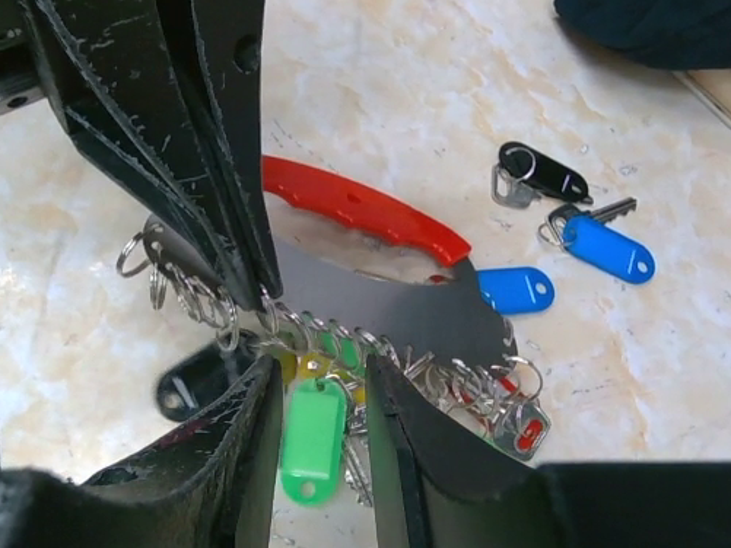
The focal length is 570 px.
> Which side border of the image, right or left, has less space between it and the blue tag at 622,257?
Right.
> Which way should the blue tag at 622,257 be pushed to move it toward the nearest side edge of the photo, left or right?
Right.
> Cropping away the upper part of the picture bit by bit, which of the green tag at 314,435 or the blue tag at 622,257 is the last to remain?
The green tag.
